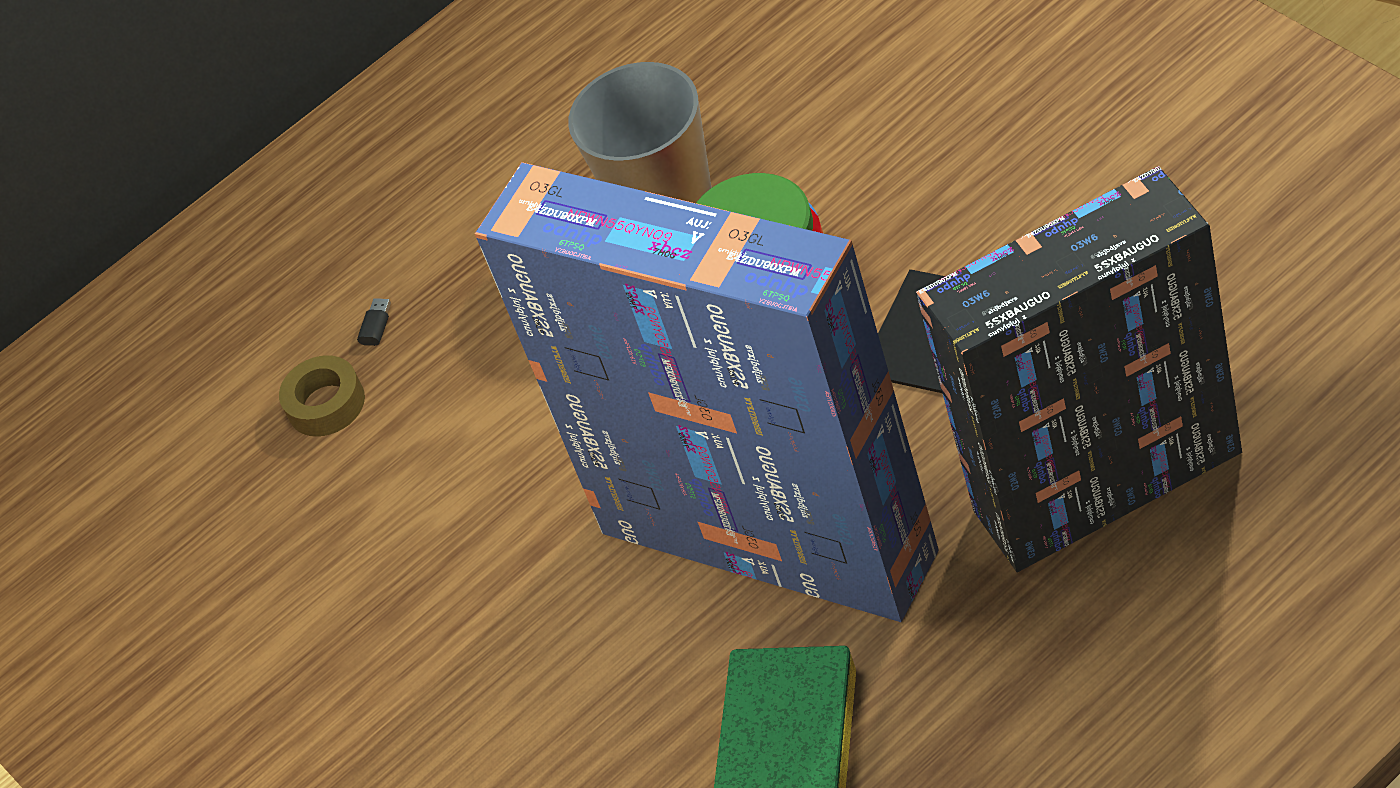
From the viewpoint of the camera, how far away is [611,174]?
199.9 centimetres

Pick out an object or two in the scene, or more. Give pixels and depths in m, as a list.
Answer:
- box (715,385): 1.721 m
- plug (374,323): 2.079 m

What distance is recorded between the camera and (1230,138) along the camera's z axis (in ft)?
6.637

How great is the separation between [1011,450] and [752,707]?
216 mm

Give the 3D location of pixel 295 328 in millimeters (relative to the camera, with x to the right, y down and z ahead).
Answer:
(-280, -45, 2107)

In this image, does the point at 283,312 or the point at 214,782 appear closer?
the point at 214,782

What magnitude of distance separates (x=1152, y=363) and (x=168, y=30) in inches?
31.34

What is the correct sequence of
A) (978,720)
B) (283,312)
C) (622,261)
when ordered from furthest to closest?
(283,312)
(978,720)
(622,261)

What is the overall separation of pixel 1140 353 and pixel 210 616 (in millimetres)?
630

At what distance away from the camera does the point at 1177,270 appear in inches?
67.55

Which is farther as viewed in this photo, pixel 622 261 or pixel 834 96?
pixel 834 96

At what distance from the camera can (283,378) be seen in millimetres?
2080

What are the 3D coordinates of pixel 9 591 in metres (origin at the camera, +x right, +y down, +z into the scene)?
(-0.457, 0.131, 2.017)

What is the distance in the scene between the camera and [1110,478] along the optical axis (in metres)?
1.821

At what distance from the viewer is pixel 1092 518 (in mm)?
1841

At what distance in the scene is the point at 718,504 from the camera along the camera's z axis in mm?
1831

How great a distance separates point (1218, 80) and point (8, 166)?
840 mm

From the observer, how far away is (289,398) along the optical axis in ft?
6.698
